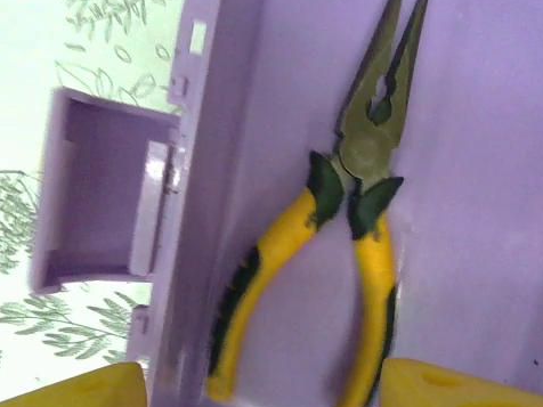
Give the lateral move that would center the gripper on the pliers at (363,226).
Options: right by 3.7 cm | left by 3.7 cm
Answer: right by 3.7 cm
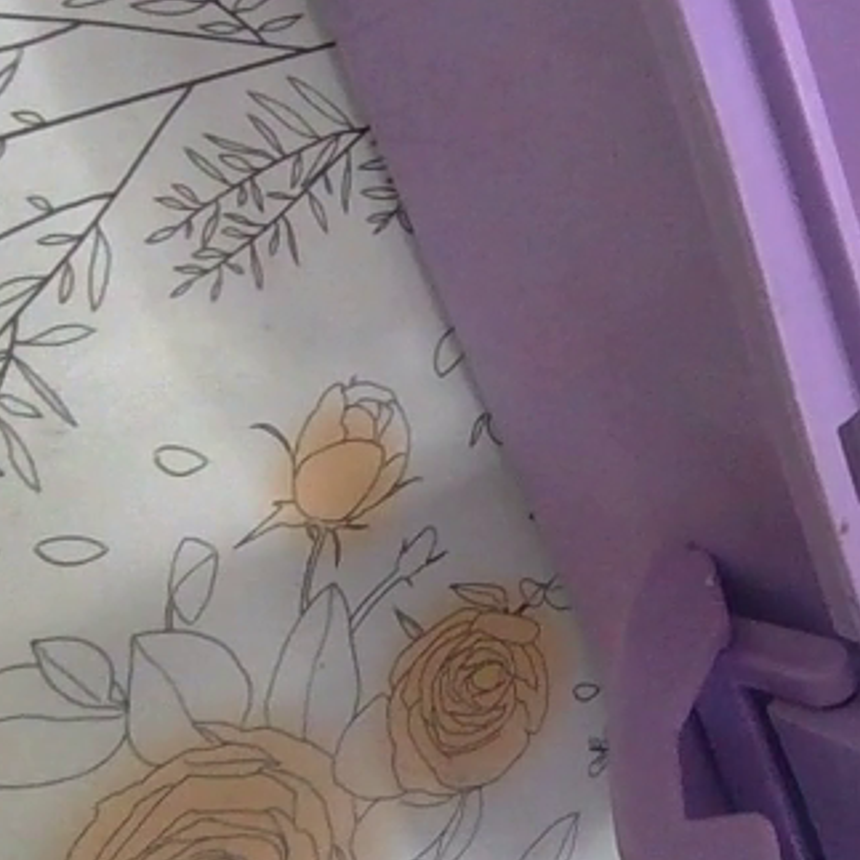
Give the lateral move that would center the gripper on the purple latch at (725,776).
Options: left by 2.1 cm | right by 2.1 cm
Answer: right by 2.1 cm
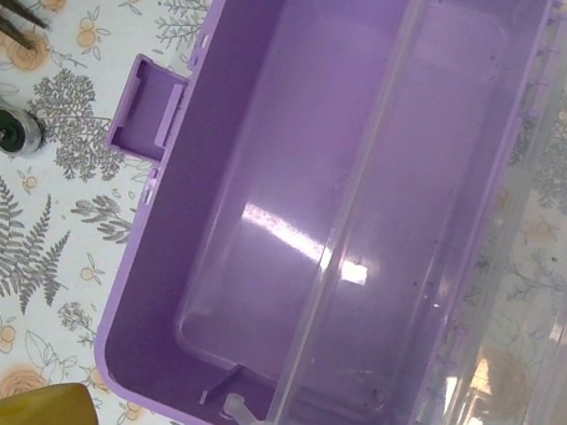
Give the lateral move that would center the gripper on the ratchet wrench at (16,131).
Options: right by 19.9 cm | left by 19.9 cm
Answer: left by 19.9 cm
